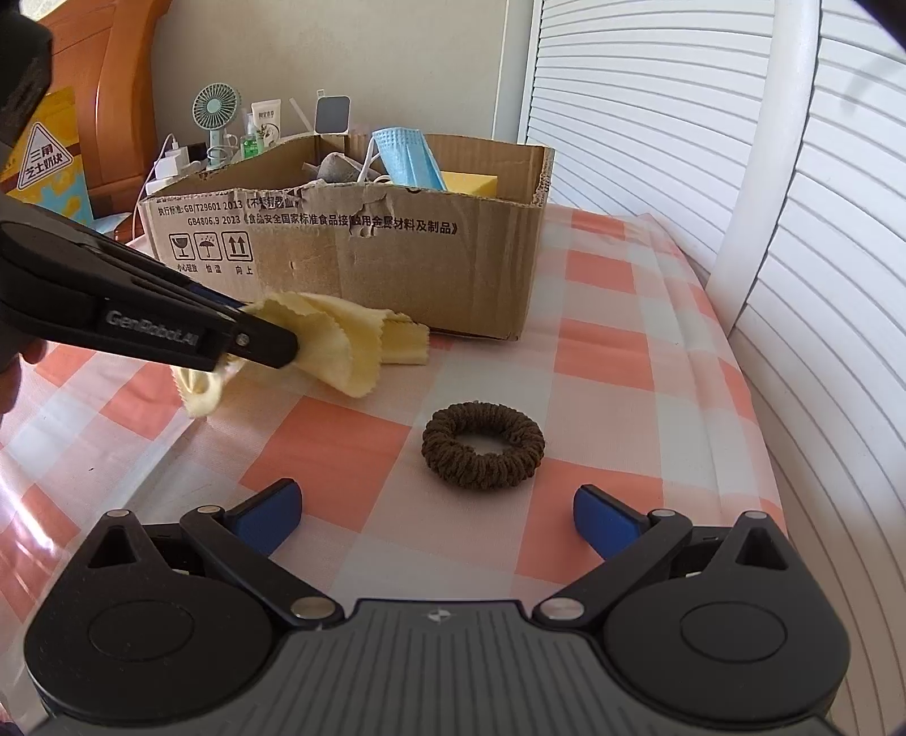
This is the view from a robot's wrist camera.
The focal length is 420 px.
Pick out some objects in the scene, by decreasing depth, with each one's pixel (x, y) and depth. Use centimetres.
green bottle: [250, 147], 66.0 cm
white power adapter: [174, 162], 62.7 cm
white tube: [266, 115], 58.2 cm
yellow sponge: [477, 185], 29.1 cm
cardboard box: [248, 230], 20.4 cm
blue face mask: [405, 154], 19.5 cm
brown hair tie: [457, 463], 15.2 cm

